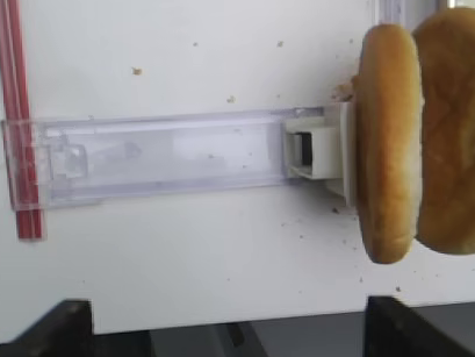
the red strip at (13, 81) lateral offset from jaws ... Left by 0.090 m.
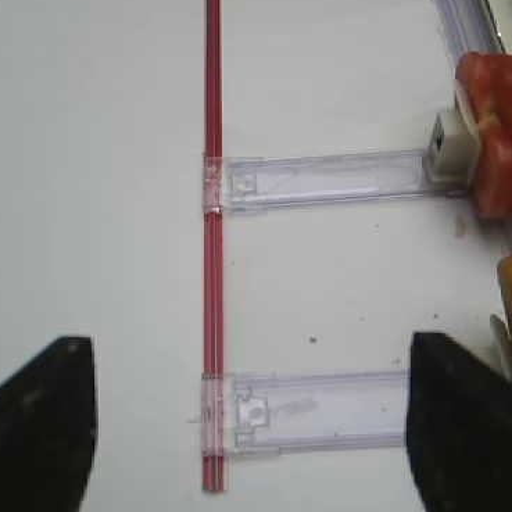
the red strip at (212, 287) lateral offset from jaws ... Left by 0.018 m.
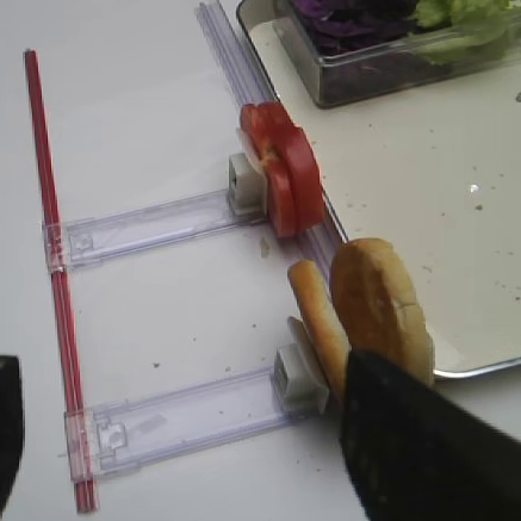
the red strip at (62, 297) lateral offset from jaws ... Left by 0.076 m.
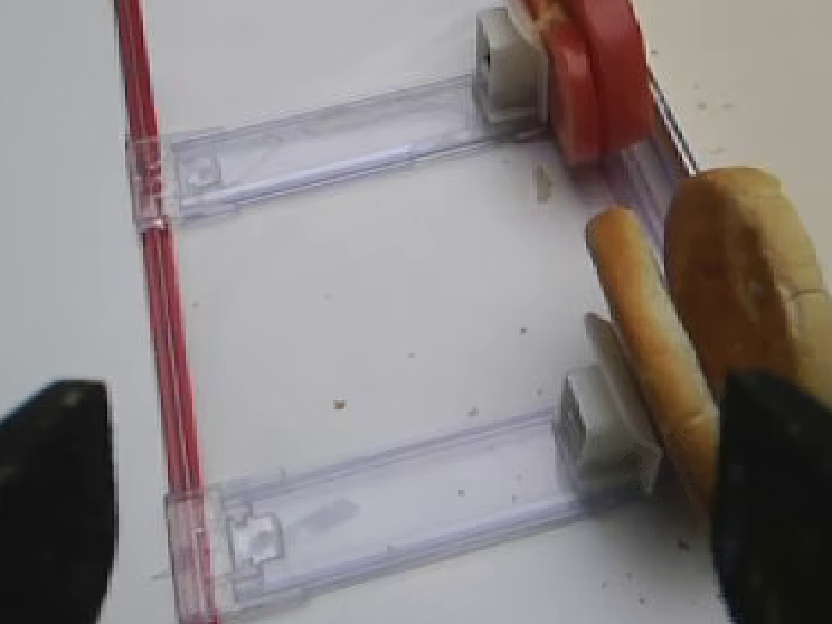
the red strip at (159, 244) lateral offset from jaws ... Left by 0.087 m.
